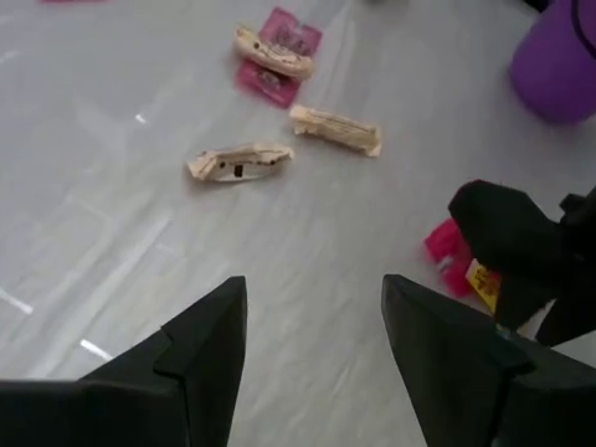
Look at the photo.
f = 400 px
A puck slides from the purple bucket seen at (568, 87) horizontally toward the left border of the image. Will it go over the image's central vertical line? yes
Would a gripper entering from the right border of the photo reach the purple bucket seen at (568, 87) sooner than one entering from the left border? yes
